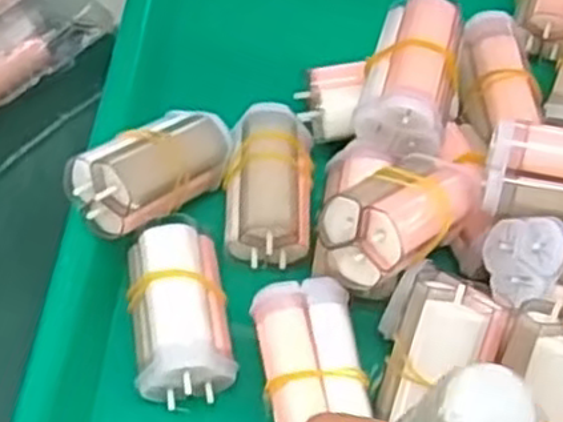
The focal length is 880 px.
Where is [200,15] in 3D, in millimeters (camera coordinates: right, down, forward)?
(-45, -110, 497)

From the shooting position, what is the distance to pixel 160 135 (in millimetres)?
361

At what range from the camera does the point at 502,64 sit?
0.394 metres

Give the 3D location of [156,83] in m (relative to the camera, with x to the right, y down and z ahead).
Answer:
(-0.059, -0.061, 0.423)

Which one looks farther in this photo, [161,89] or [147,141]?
[161,89]

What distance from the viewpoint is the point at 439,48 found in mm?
353

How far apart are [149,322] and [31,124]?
0.136 m

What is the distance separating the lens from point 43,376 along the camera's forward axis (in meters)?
0.324

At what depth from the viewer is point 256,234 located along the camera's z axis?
0.351 m

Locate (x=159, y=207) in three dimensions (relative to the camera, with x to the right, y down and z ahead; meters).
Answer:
(-0.049, -0.001, 0.355)

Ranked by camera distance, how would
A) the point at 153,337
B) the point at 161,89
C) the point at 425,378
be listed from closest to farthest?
the point at 425,378, the point at 153,337, the point at 161,89

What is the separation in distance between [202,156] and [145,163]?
30 mm

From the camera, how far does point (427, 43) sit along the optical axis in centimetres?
35.3

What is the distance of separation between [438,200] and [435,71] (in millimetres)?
62

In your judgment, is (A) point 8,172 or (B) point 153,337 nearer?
(B) point 153,337

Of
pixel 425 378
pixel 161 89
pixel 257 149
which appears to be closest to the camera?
pixel 425 378

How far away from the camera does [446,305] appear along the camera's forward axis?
0.980ft

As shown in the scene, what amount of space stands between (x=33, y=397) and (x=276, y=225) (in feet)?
0.367

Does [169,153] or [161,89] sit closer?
[169,153]

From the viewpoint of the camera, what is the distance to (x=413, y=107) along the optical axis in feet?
1.119

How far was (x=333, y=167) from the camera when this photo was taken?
1.253ft

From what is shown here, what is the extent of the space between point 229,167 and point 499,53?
0.443ft

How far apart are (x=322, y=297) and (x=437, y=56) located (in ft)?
0.353
